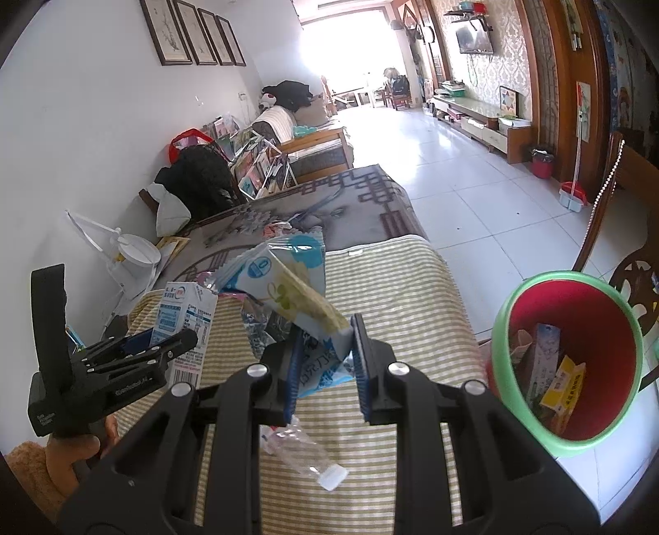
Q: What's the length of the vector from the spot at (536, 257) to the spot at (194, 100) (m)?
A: About 2.35 m.
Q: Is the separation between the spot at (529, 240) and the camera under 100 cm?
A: no
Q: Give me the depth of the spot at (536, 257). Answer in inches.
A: 43 in from the camera.
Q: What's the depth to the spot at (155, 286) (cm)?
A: It's 61 cm away.
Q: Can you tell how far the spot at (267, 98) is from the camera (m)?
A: The camera is 2.74 m from the spot at (267, 98).
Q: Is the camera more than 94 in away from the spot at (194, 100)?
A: no
